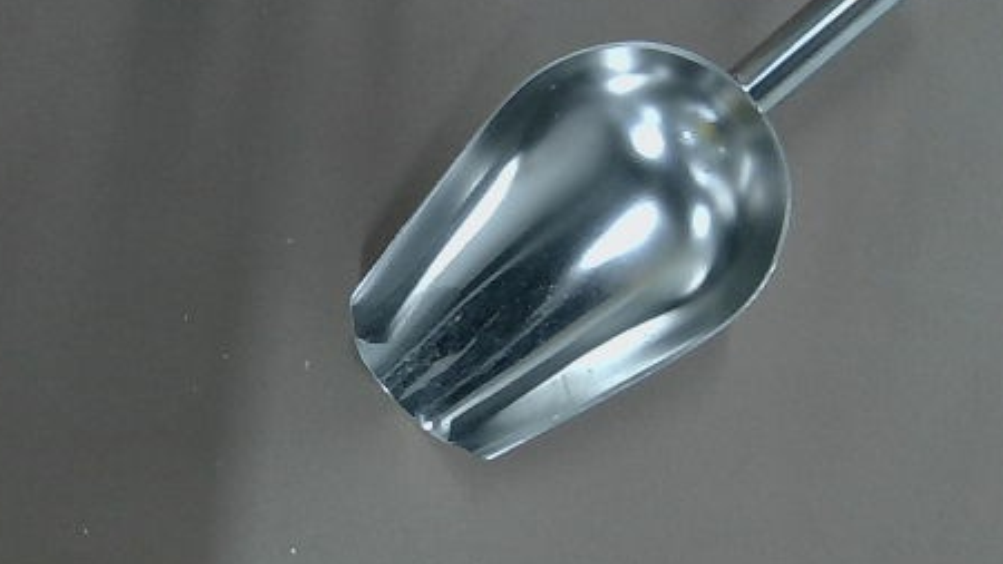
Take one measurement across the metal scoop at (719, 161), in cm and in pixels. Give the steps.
Actual size ≈ 7.7 cm
Endpoints: (604, 46), (785, 227)
Size in the image = √((785 − 604)² + (227 − 46)²) = 256 px
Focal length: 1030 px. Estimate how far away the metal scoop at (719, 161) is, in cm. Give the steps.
Depth = focal length × actual size ÷ size in the image = 1030 × 7.7 ÷ 256 = 31.0 cm
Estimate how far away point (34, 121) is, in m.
0.344
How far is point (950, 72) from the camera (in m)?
0.354
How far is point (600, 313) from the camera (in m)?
0.329
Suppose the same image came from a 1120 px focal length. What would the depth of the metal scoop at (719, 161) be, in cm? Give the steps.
Depth = focal length × actual size ÷ size in the image = 1120 × 7.7 ÷ 256 = 33.7 cm
